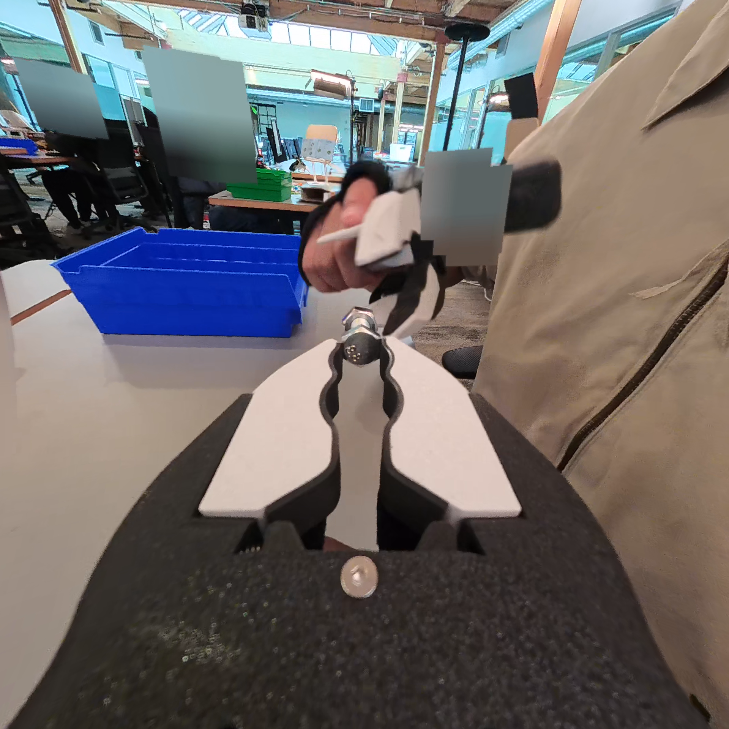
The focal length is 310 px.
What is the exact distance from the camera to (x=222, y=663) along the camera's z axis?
0.133 ft

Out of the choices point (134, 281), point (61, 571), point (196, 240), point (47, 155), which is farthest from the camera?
point (47, 155)

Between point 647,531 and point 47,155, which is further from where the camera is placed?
point 47,155

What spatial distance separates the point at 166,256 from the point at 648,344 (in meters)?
0.685

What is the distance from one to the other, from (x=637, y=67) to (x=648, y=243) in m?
0.154

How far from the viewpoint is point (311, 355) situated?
0.113 m

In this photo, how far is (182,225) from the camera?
1.979m

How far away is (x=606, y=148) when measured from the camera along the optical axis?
0.864ft

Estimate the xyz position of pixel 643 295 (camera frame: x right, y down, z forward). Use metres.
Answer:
(0.209, -0.051, 0.229)

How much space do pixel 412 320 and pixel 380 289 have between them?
0.253 feet

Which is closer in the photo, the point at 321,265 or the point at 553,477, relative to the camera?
the point at 553,477

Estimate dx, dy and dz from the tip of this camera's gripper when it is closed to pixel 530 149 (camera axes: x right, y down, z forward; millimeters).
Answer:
(180, -222, 186)

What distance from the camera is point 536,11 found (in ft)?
12.880

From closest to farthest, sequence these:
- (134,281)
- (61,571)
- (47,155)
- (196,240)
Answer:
(61,571) → (134,281) → (196,240) → (47,155)

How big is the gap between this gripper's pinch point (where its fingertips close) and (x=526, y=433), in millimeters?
256

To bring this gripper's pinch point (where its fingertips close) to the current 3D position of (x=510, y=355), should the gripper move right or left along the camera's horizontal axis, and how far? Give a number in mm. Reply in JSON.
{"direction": "right", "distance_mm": 162}

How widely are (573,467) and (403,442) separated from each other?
0.276 meters

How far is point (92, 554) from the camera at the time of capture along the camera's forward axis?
0.210 m

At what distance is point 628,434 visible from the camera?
23.5 cm

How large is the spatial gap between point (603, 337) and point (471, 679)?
0.292 metres

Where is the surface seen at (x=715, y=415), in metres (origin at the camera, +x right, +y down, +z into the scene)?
(0.215, 0.032, 0.188)

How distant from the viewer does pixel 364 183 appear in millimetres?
208

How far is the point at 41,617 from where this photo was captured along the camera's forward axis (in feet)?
0.596

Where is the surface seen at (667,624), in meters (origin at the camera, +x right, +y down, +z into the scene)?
(0.193, 0.165, 0.194)

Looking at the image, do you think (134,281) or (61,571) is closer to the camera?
(61,571)

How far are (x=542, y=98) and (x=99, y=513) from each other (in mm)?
4633

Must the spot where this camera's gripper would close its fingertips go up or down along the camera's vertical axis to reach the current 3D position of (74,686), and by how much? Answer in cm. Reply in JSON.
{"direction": "down", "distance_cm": 5.3}
